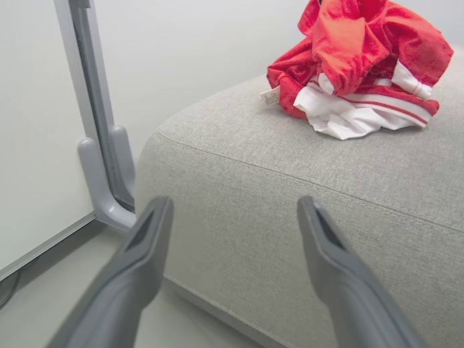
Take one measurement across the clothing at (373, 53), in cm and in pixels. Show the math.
Real size ≈ 16.3 cm
Edges: (325, 134), (403, 6)
Size in pixels = sqrt((403 - 325)^2 + (134 - 6)^2) = 150 px
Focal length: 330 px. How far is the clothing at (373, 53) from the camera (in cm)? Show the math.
Depth = focal length * real size / size in pixels = 330 * 16.3 / 150 = 35.9 cm
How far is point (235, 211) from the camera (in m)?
0.357
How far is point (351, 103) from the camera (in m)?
0.362
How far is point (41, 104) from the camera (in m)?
0.535
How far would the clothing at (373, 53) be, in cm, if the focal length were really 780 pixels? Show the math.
Depth = focal length * real size / size in pixels = 780 * 16.3 / 150 = 84.8 cm
